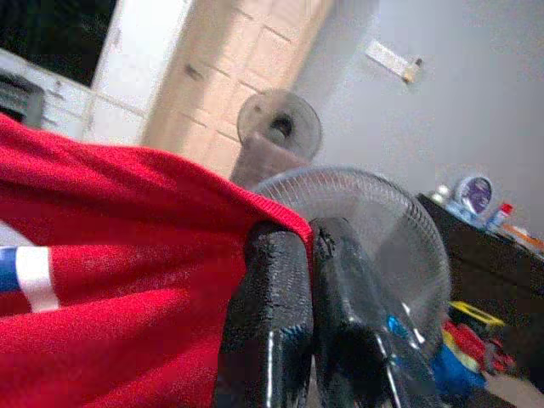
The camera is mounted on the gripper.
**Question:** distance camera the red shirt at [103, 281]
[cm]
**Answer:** 11.0 cm

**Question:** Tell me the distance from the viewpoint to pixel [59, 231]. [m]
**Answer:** 0.116 m

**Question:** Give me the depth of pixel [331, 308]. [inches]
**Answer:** 2.4 in

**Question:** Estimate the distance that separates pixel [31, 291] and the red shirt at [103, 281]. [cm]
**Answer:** 2.2 cm

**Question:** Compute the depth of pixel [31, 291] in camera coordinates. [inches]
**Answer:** 4.3 in

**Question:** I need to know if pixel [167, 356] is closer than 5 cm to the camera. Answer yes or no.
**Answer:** No

